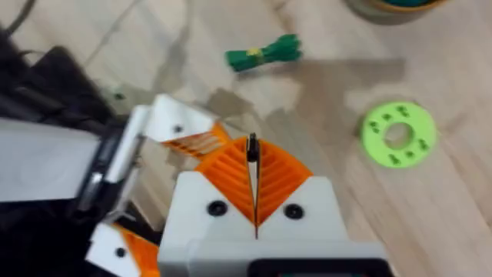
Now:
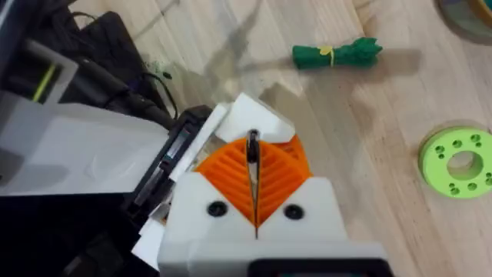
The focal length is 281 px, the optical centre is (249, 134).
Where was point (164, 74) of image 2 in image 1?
[116, 95]
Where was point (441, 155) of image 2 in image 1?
[376, 130]
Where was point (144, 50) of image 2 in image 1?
[94, 76]
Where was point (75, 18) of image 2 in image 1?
[26, 55]
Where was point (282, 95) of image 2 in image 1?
[226, 97]
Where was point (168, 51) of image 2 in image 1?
[116, 74]
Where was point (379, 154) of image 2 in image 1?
[323, 138]
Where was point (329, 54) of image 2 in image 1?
[258, 53]
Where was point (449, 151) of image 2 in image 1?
[381, 124]
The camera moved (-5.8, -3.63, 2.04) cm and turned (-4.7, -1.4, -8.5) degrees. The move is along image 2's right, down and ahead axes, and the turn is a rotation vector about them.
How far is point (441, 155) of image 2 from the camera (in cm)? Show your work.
In image 1: (376, 130)
Lens distortion: small
With the camera's turn undone = (376, 130) rotated by (4.7, 1.4, 8.5) degrees = (385, 126)
Disparity in x = 385 - 441 = -56 px
Pixels from centre = 385 - 249 = 136 px
Depth = (focal length × move right - pixels from centre × move ahead) / disparity = (281 × (-5.8) - 136 × 2.04) / (-56) = (-1629.8 - 277.44) / (-56) = -1907.24 / (-56) = 34.1 cm
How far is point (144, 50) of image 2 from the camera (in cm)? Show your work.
In image 1: (94, 76)
Lens distortion: small
With the camera's turn undone = (94, 76) rotated by (4.7, 1.4, 8.5) degrees = (111, 30)
Disparity in x = 111 - 144 = -33 px
Pixels from centre = 111 - 249 = -138 px
Depth = (focal length × move right - pixels from centre × move ahead) / disparity = (281 × (-5.8) - (-138) × 2.04) / (-33) = (-1629.8 - (-281.52)) / (-33) = -1348.28 / (-33) = 40.9 cm
